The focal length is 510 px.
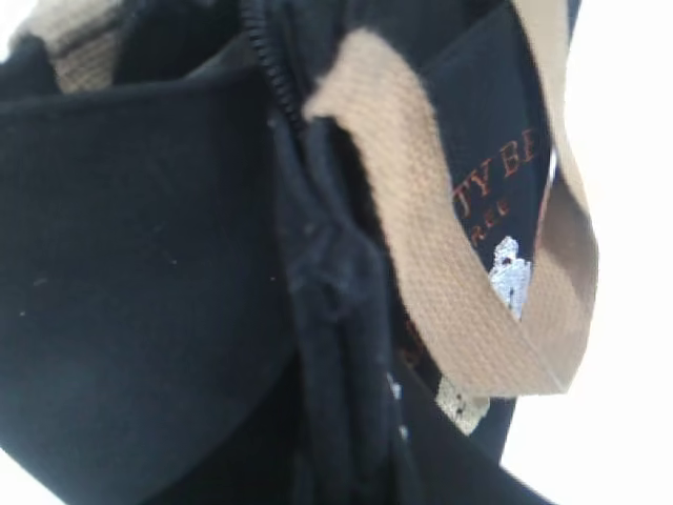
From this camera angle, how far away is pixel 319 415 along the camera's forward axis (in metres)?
0.085

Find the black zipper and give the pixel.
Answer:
(267, 53)

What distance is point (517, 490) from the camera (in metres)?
0.065

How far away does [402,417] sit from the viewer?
8.3cm

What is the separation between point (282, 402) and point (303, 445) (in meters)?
0.013

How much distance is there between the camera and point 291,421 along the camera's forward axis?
8.1 cm

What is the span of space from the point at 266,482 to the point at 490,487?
0.092 ft

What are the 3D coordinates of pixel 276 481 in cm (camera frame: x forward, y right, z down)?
(6.6, -0.8, 3.1)

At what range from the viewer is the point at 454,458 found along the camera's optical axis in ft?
0.236

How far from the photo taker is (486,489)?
6.4cm

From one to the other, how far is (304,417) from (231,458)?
0.048 feet

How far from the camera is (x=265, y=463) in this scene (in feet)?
0.230

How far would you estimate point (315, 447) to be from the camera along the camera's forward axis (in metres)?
0.080

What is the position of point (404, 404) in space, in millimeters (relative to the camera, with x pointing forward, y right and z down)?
(87, 11, 28)
